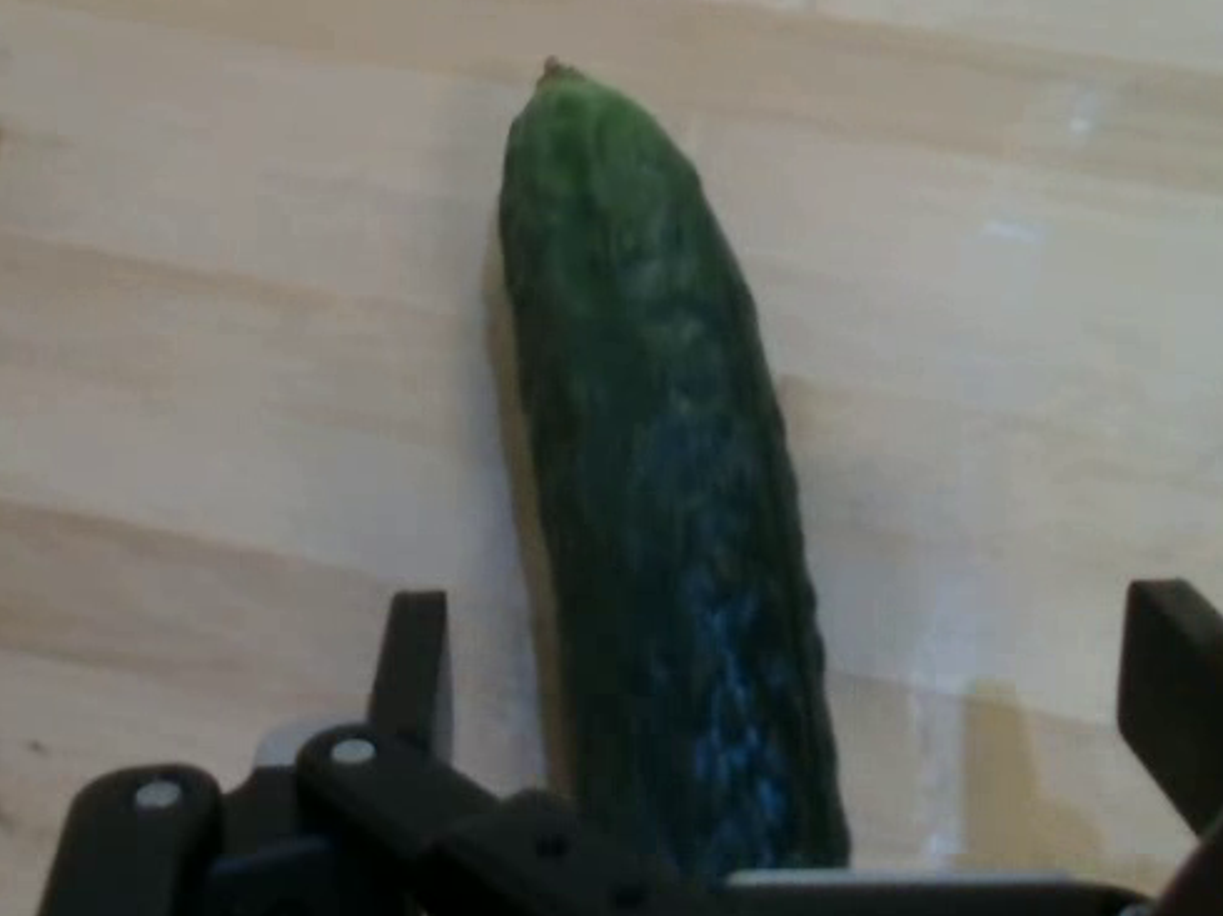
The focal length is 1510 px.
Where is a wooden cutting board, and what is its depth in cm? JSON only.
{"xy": [101, 131], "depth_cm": 28.6}
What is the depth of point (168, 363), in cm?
26.9
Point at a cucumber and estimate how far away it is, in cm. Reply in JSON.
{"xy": [665, 485], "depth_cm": 21.4}
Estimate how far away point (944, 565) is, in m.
0.249
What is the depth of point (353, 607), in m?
0.252
